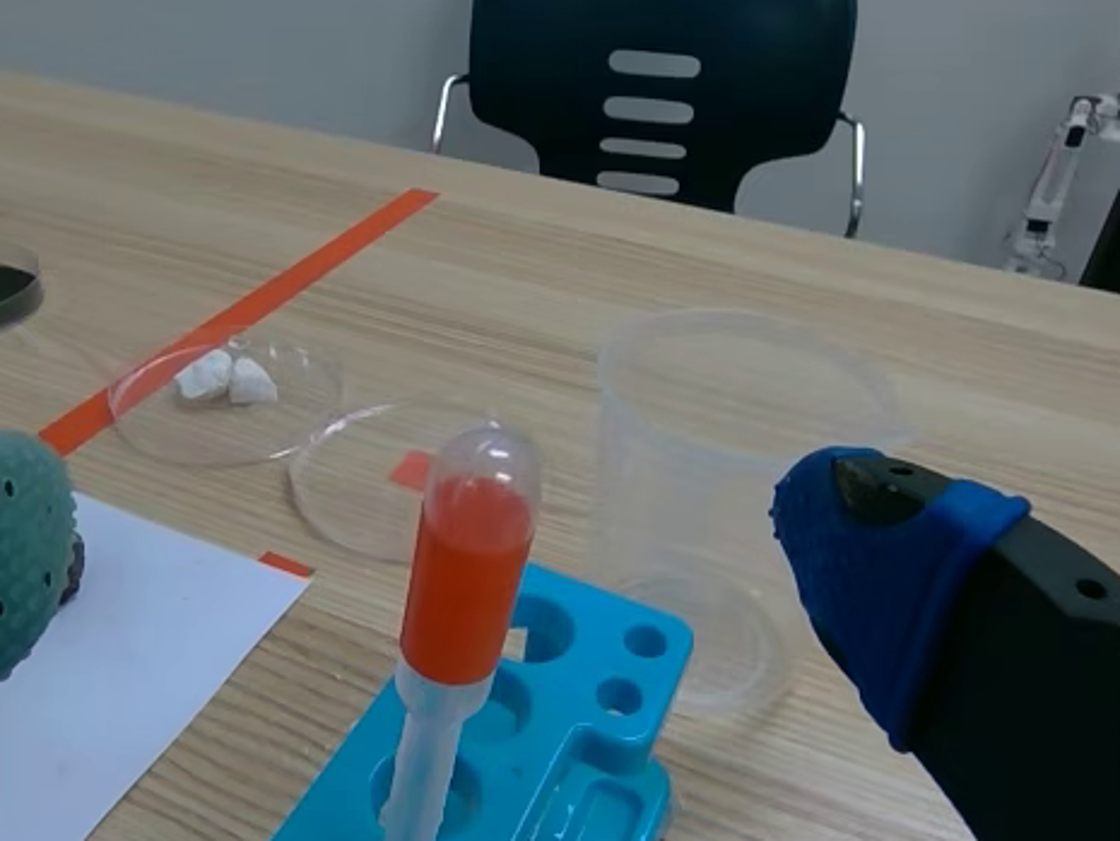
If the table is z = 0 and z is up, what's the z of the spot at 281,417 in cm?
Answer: ~0.0 centimeters
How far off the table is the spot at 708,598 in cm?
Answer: ~4.7 centimeters
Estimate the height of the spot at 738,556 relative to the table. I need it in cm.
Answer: ~6.4 centimeters
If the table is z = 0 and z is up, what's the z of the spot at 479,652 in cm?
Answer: ~13.8 centimeters
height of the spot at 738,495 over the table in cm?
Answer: ~8.4 centimeters
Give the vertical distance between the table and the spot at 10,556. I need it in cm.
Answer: ~14.5 centimeters
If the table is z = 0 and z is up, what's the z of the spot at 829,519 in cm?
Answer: ~14.8 centimeters
